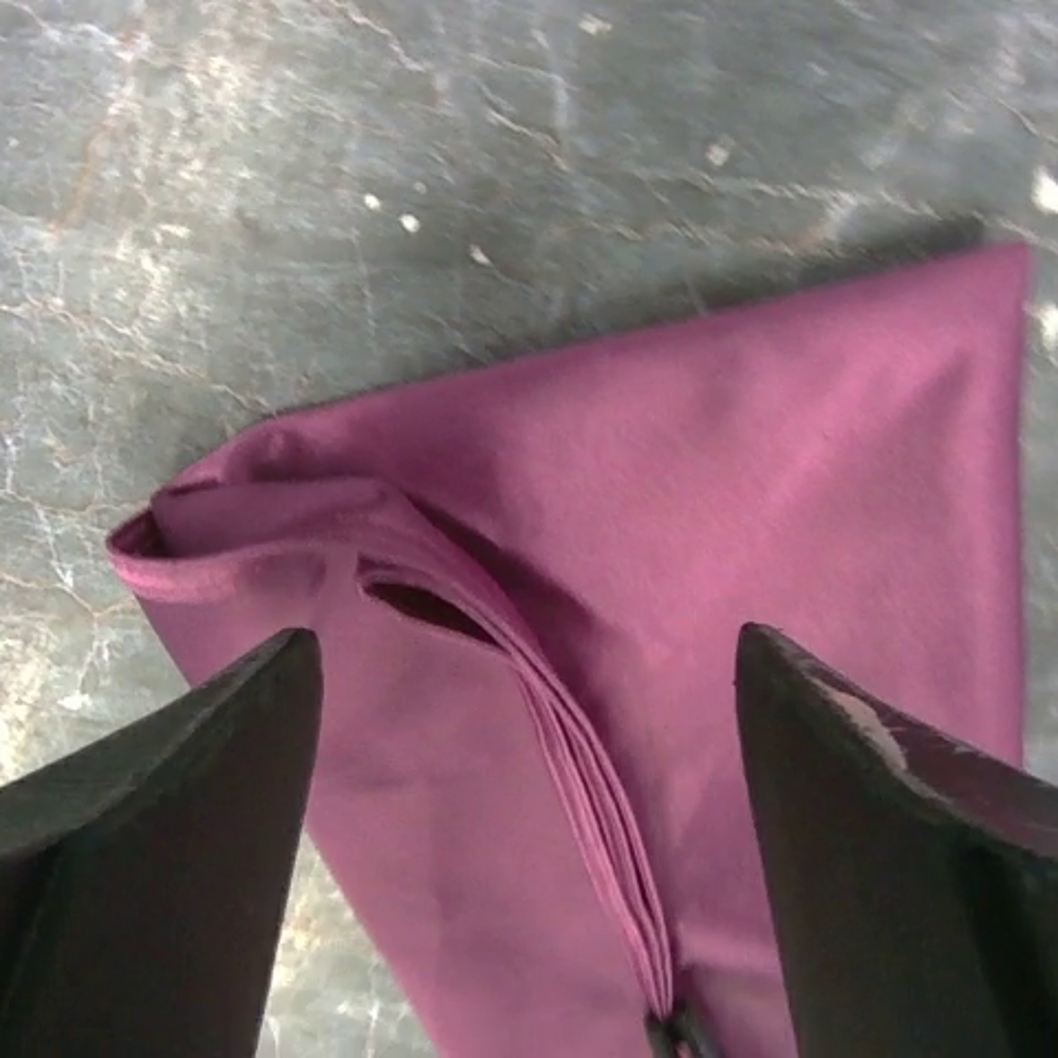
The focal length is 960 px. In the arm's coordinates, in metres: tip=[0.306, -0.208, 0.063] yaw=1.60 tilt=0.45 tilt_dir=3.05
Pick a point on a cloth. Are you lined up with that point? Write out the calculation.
Cloth: at (530, 523)
Spot straight below the gripper: (510, 522)
Gap right in the picture ≈ 0.004 m
Gap up in the picture ≈ 0.000 m
Picture right, in the arm's axes = (cos(yaw), sin(yaw)) = (cos(1.60), sin(1.60)) = (-0.029, 1.000)
Picture up, in the arm's axes = (-sin(yaw), cos(yaw)) = (-1.000, -0.029)
Move = gap right × picture right + gap up × picture up = 0.004 × (-0.029, 1.000) + 0.000 × (-1.000, -0.029) = (0.000, 0.004) m
Goal = tip + move = (0.306, -0.208) + (0.000, 0.004) = (0.306, -0.204) m
Length of the move = √(0.000² + 0.004²) = 0.004 m
Lined up (within 0.02 m)? 0.004 < 0.02, so yes
